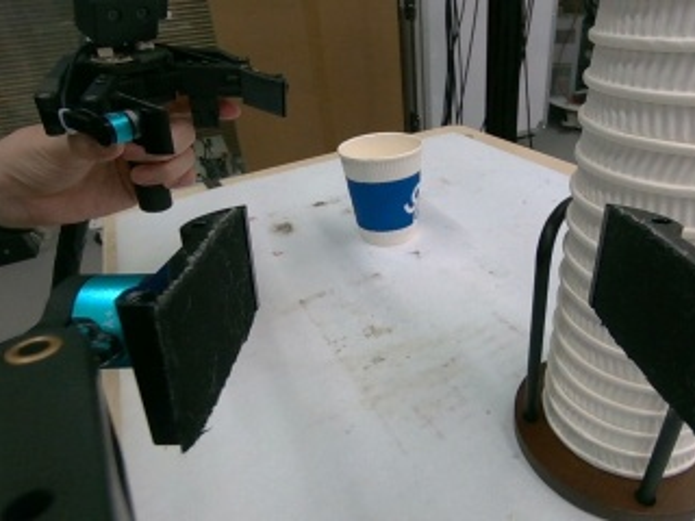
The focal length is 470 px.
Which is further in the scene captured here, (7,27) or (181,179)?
(7,27)

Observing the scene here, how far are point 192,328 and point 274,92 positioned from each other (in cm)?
26.3

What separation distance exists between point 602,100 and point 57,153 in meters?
0.309

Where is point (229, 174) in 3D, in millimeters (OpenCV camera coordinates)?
(-572, -419, 2361)

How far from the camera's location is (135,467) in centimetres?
27.5

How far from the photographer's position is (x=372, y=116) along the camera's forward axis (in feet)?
7.034

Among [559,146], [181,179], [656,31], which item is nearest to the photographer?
[656,31]

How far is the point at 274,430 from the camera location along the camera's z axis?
11.19 inches

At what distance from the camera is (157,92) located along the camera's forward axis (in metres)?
0.300

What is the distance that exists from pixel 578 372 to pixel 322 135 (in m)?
2.002

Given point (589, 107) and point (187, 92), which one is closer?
point (589, 107)

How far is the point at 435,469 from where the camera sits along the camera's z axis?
0.246 m

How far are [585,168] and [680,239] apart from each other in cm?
10.3

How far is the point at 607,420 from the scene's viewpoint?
204 millimetres

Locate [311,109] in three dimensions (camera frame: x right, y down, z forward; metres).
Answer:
(-0.149, -0.647, 2.042)

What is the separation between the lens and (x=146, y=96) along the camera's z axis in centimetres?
29.7

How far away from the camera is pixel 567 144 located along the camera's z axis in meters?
2.682

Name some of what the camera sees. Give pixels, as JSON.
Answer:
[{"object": "blue band", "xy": [383, 200]}]
